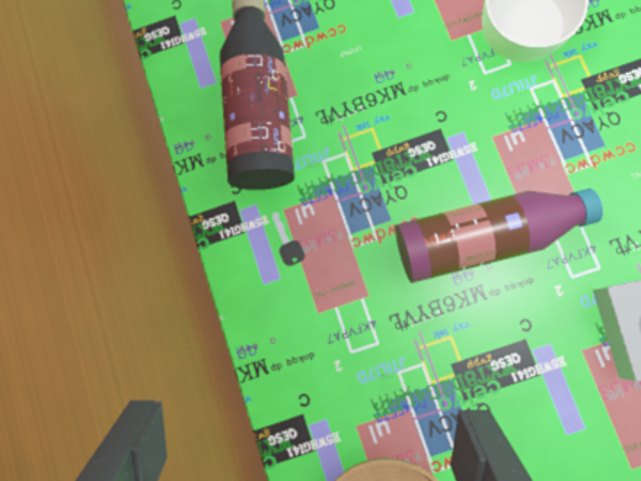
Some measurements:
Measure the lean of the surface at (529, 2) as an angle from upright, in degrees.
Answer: 90
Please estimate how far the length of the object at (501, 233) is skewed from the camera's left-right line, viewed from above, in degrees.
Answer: 14
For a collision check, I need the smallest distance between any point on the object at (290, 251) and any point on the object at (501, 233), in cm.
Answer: 8.3
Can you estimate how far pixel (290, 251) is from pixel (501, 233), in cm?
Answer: 17.9
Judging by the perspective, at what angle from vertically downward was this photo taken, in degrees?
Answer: 11
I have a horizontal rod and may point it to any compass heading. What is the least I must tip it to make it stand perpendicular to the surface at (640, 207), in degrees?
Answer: 90
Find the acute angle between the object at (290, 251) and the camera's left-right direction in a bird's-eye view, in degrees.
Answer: 67
